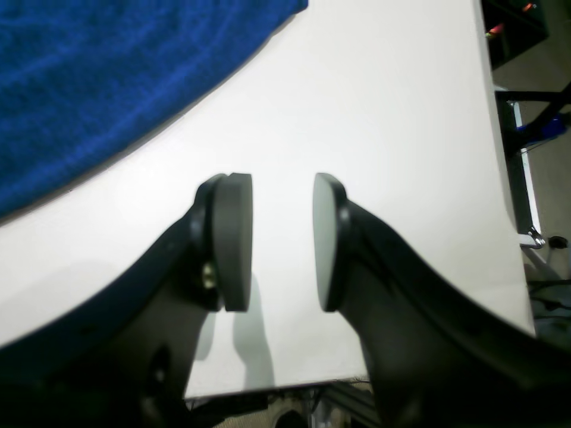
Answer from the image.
Q: What's the camera's distance to point <246, 334>?
A: 0.106 metres
B: 0.203 metres
A: B: 0.203 metres
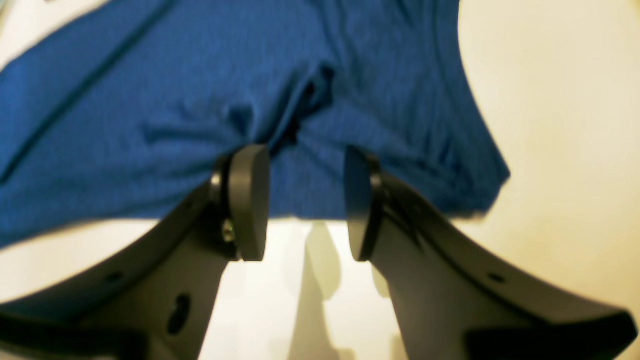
Q: What's the camera's distance to point <35, 209>?
A: 0.137 metres
B: 0.279 metres
C: 0.068 metres
A: B: 0.279 metres
